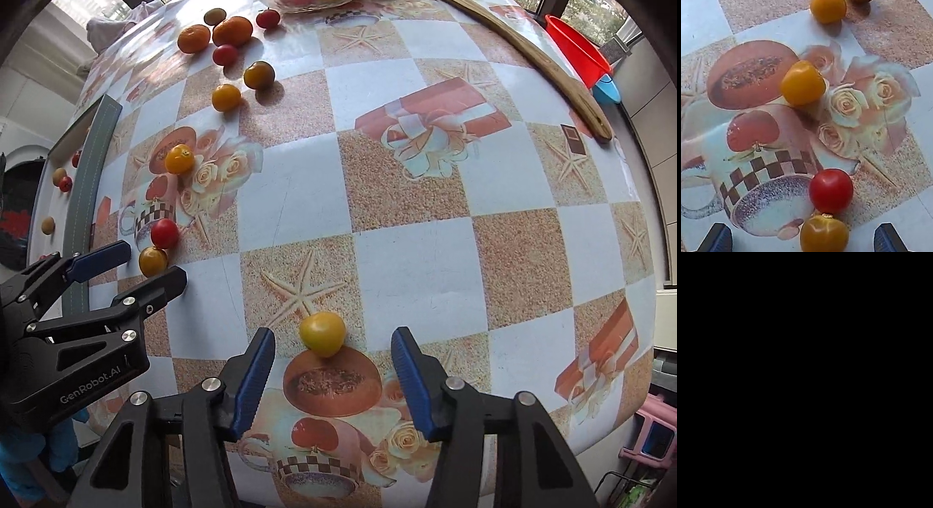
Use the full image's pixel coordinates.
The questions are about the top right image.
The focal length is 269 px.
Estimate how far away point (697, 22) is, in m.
0.145
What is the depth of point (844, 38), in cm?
14.7
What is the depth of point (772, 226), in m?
0.124
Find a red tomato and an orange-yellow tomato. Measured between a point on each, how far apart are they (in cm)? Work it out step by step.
Red tomato: pixel (830, 190), depth ≈ 11.2 cm
Orange-yellow tomato: pixel (824, 238), depth ≈ 10.7 cm
Difference across the image ≈ 2.0 cm
Depth difference = 11.2 - 10.7 = 0.5 cm
Total distance = sqrt(difference across the image^2 + depth difference^2) = sqrt(2.0^2 + 0.5^2) = 2.1 cm
